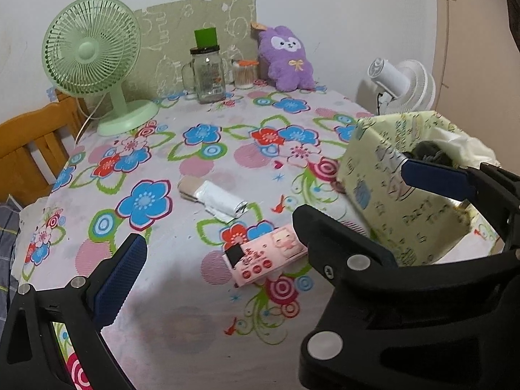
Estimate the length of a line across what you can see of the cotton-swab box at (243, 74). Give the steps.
Physical span: about 6.9 cm
Edges: (232, 74), (257, 74)
Apparent span = 257 - 232 = 25 px
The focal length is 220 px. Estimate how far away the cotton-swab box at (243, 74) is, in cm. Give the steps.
Distance from the camera = focal length * physical span / apparent span = 220 * 6.9 / 25 = 60.7 cm
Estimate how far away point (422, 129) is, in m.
0.235
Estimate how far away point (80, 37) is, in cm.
27.6
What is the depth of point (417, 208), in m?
0.136
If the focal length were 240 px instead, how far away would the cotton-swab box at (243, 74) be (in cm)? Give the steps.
Distance from the camera = focal length * physical span / apparent span = 240 * 6.9 / 25 = 66.2 cm
